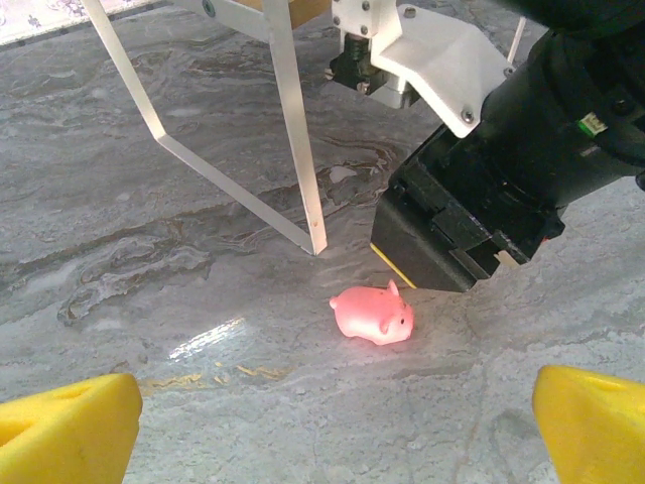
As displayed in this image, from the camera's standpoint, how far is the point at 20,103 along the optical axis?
1.362 ft

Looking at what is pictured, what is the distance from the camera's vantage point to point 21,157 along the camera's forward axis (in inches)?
14.21

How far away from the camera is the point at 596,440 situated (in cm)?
7.2

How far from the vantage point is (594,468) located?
0.073 m

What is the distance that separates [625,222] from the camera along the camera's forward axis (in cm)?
27.9

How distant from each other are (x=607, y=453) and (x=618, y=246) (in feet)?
0.821

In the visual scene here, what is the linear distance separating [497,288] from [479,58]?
0.145 metres

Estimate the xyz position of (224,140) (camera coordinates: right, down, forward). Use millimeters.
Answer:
(-94, -93, 358)

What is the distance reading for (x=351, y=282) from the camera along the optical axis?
0.264 m

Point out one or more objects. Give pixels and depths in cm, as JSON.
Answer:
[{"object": "white shelf leg", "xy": [292, 121], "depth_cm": 18.8}]

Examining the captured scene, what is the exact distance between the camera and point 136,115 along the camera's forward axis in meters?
0.389

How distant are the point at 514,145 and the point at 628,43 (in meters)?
0.045

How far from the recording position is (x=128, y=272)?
0.279 metres

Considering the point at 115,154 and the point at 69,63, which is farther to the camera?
the point at 69,63

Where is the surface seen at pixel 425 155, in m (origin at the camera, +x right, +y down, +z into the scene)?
(0.038, -0.033, 0.151)

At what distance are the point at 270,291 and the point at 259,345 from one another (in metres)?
0.037

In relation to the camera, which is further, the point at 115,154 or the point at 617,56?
the point at 115,154

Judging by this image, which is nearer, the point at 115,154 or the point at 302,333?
the point at 302,333
